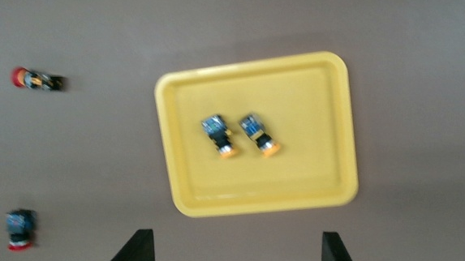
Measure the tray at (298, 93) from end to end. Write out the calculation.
Actual span ≈ 33.3 cm
Edges: (164, 146), (352, 126)
Span in the image = √((352 − 164)² + (146 − 126)²) = 189 px
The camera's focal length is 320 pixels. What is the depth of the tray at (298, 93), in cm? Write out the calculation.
Distance from the camera = focal length × actual span ÷ span in the image = 320 × 33.3 ÷ 189 = 56.4 cm
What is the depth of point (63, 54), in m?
0.594
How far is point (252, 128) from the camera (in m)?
0.537
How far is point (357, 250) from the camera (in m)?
0.582
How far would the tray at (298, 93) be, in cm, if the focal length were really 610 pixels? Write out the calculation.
Distance from the camera = focal length × actual span ÷ span in the image = 610 × 33.3 ÷ 189 = 107.5 cm
